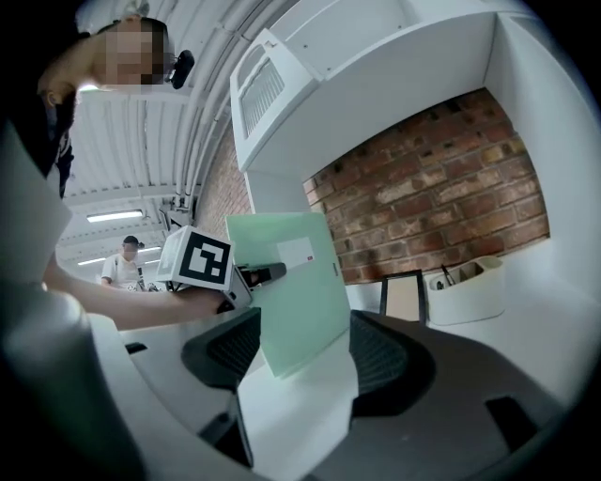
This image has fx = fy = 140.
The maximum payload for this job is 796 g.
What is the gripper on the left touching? It is touching a light green folder.
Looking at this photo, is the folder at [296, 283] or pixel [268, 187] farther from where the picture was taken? That's pixel [268, 187].
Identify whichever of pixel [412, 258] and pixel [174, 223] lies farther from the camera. Pixel [174, 223] is further away.
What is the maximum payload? The maximum payload is 796 g.
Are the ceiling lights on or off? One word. On
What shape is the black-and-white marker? The marker is square.
